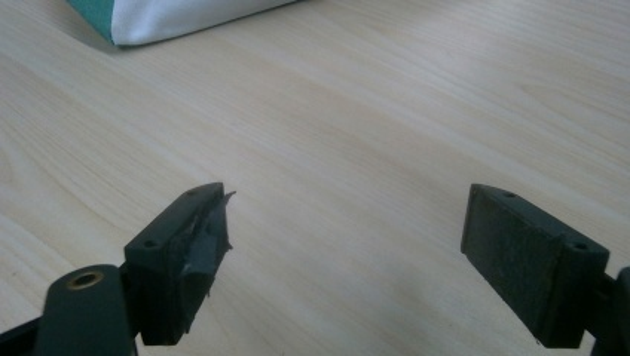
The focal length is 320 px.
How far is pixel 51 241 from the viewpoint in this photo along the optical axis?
5.38 inches

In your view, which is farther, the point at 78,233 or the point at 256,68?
the point at 256,68

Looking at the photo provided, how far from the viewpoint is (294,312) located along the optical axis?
12.2cm

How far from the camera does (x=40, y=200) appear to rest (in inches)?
5.73

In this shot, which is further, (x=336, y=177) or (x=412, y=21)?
(x=412, y=21)

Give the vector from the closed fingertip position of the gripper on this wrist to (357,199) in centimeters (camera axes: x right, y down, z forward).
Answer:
(1.0, 0.3, 3.3)

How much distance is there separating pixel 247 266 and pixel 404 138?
9.8 cm

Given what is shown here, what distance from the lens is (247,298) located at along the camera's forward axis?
12.5 cm

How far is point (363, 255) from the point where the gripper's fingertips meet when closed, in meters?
0.04

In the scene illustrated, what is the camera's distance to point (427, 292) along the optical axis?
12.6 cm

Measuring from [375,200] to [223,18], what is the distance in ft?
0.51

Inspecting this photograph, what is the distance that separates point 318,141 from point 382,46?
0.08 metres

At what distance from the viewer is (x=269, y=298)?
125 millimetres

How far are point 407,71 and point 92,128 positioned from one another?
174 millimetres

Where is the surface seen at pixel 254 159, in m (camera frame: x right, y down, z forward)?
(-0.029, -0.009, 0.156)

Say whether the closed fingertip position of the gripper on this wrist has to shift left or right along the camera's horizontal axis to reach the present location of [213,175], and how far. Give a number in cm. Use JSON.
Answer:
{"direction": "left", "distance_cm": 5.7}

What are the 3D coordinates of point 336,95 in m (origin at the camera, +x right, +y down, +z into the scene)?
(0.012, -0.045, 0.178)

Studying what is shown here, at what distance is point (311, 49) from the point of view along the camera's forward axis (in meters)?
0.20

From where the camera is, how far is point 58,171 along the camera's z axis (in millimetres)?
153

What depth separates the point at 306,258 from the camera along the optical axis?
0.13 m

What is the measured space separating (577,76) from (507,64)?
3.9 centimetres

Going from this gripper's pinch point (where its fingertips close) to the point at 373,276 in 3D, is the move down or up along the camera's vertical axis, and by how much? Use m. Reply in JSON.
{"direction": "down", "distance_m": 0.033}

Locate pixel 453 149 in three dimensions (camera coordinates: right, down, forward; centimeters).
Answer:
(6.9, -1.4, 16.1)

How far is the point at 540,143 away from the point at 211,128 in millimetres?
168
